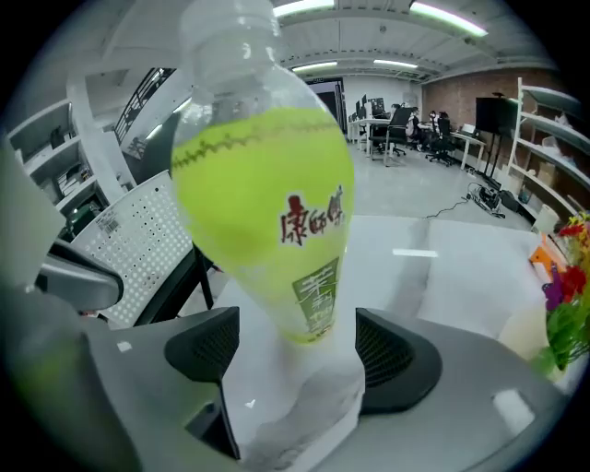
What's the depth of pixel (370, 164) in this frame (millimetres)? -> 1985mm
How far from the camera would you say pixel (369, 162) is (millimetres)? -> 2050mm
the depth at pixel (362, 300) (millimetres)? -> 160mm
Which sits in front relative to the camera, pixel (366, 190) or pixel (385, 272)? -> pixel (385, 272)
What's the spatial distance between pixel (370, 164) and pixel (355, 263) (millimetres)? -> 2487mm
